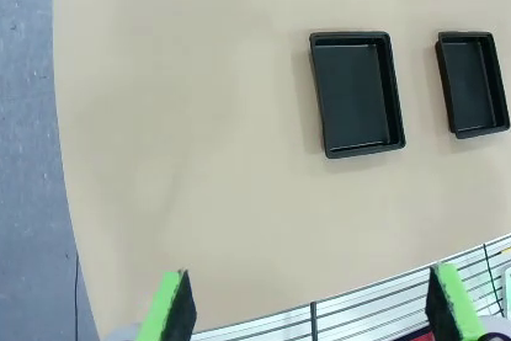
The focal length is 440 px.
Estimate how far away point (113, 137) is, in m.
0.55
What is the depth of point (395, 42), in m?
0.73
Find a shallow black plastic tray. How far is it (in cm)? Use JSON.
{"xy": [352, 60], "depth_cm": 69.9}
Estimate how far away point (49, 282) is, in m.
1.22
